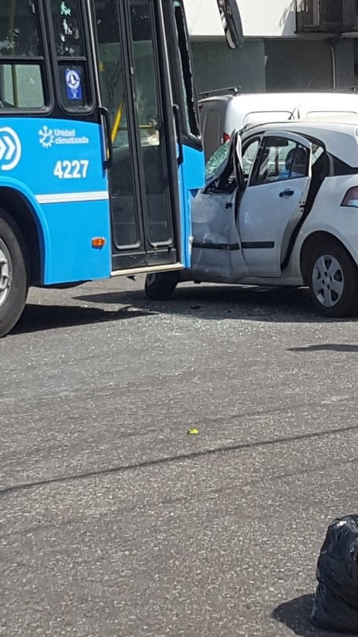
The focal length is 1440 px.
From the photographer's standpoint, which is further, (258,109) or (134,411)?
(258,109)

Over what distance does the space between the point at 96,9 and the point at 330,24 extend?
12.5 metres

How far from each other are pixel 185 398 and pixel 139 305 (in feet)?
16.4

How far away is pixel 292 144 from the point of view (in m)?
12.3

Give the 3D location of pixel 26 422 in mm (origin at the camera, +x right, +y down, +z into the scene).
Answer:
(-806, 550, 7667)

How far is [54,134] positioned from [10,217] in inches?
28.3

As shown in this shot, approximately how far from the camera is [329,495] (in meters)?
5.99

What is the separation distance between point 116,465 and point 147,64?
19.8 ft

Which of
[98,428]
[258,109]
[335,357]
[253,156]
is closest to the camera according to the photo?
[98,428]

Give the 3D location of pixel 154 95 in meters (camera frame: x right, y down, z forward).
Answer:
(-0.20, -1.86, 11.99)

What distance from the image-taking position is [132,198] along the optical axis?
11.8 meters

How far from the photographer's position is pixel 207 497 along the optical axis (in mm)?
6023

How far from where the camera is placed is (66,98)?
11.2 meters

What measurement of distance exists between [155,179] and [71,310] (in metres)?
1.85

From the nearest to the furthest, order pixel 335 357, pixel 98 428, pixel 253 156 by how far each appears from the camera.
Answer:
pixel 98 428 < pixel 335 357 < pixel 253 156

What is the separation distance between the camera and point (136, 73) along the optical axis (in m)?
11.9

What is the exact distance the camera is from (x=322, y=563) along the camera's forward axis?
4562mm

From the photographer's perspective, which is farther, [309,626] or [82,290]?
[82,290]

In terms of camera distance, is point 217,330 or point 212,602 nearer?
point 212,602

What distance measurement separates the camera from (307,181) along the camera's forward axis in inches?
470

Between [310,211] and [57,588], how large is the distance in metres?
7.28

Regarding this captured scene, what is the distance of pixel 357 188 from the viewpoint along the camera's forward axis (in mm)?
11362

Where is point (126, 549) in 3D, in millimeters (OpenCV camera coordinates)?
(-191, 847, 5346)
